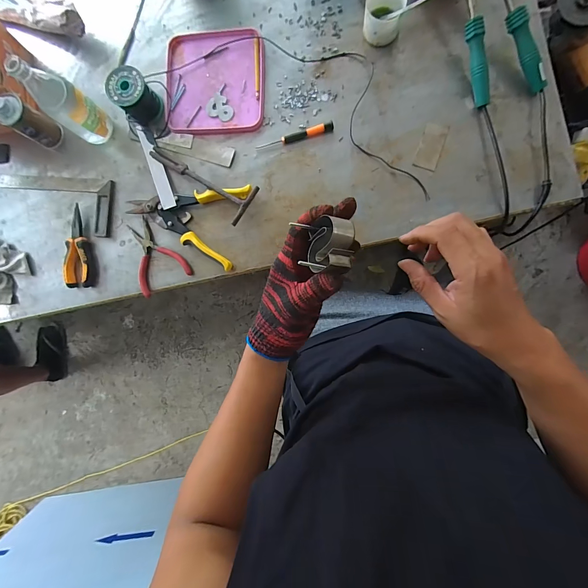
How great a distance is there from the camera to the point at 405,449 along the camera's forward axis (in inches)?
11.23

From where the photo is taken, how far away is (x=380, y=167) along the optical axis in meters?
0.547

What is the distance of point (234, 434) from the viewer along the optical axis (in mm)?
345

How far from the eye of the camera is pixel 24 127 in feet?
1.808

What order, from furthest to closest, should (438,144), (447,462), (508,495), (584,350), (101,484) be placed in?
(101,484)
(584,350)
(438,144)
(447,462)
(508,495)

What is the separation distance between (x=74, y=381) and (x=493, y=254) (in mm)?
1714

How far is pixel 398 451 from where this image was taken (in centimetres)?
28.3

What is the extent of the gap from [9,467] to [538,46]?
2253mm

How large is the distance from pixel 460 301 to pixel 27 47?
36.90 inches

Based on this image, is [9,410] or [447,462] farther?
[9,410]

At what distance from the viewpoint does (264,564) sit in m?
0.212

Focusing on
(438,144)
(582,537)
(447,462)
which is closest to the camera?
(582,537)

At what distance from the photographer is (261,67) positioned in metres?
0.565

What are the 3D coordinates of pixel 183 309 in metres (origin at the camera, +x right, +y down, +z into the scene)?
(-0.495, 0.067, 1.365)

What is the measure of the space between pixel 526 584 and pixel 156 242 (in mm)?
640

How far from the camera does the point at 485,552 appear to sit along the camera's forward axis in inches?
7.91

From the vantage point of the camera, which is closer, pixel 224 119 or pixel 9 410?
pixel 224 119

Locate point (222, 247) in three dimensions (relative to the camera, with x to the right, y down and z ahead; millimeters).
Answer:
(-135, -87, 576)

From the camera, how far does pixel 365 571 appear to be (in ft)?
0.631

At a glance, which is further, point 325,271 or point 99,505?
point 99,505

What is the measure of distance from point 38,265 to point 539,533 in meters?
0.825

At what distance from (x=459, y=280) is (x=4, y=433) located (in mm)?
2049

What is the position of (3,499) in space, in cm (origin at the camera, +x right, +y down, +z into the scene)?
(-136.6, 96.3, 143.5)
